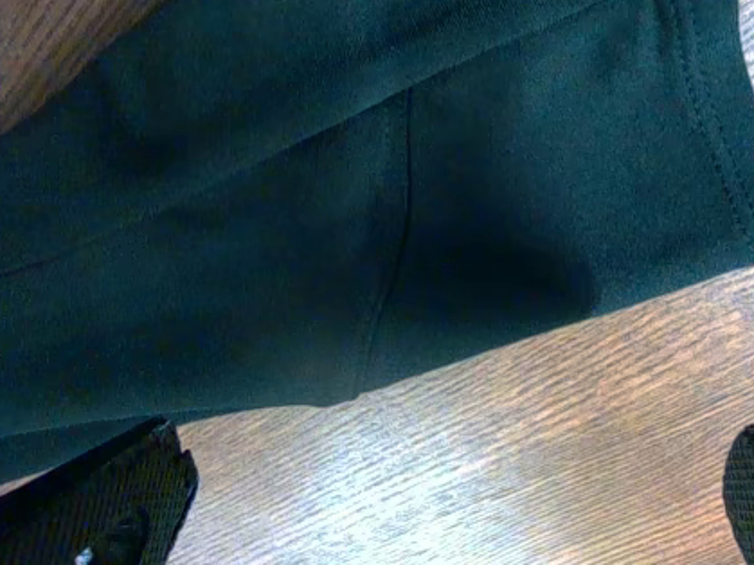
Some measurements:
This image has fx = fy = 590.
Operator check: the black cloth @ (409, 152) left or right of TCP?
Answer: I'm going with left.
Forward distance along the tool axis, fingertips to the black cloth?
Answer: Estimated 5.8 centimetres.
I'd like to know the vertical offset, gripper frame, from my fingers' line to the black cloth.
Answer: I'd say 3.4 centimetres up.
